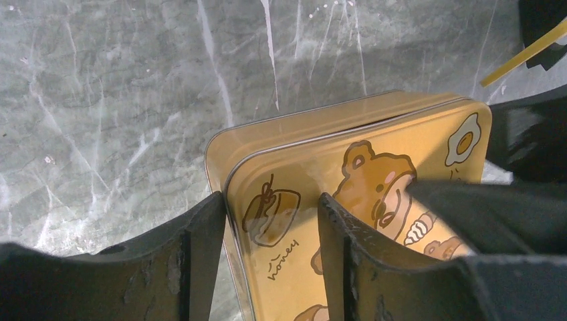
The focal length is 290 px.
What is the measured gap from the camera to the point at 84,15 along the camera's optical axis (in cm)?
14.2

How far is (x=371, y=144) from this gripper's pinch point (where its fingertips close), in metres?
0.06

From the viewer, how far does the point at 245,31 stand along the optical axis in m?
0.18

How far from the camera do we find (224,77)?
17.8 centimetres

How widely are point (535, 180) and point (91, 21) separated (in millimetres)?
301

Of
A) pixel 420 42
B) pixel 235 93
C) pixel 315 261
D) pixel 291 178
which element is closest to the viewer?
pixel 291 178

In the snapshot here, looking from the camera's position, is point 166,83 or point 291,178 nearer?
point 291,178

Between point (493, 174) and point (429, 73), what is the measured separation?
0.555 ft

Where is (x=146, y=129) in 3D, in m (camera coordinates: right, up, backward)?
(-0.079, 0.019, -0.167)

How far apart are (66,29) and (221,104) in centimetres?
8.5

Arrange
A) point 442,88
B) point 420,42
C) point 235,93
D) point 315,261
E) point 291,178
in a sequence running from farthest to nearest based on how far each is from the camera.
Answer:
point 442,88 → point 420,42 → point 235,93 → point 315,261 → point 291,178

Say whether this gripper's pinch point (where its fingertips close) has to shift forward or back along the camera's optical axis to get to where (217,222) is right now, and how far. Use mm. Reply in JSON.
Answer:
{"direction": "back", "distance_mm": 22}

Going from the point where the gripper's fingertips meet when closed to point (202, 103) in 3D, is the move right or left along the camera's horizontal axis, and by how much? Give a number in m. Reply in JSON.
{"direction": "left", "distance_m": 0.043}

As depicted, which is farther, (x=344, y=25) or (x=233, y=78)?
(x=344, y=25)

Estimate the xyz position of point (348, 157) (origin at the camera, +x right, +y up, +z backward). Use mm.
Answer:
(34, 3, -148)

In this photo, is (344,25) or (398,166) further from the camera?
(344,25)

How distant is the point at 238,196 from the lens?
129mm

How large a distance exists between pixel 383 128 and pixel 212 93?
4.04 inches

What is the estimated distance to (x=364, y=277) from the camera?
2.50 inches

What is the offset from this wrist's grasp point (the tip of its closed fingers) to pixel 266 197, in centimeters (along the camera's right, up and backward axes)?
(-0.2, 0.1, 1.4)

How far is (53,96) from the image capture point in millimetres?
145

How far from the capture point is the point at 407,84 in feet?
0.80

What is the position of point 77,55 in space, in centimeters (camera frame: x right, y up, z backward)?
(-10.4, 5.4, -14.5)

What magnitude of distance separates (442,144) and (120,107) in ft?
0.62

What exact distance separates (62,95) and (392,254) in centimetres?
16.9

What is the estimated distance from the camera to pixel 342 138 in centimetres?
14.7

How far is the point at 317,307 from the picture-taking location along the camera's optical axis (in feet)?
0.57
